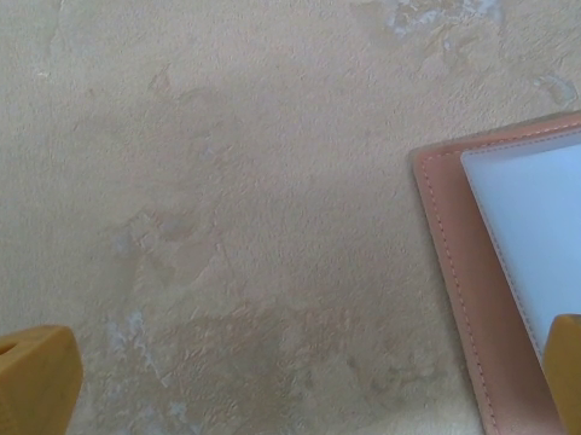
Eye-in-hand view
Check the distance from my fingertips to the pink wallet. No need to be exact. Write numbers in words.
nine centimetres
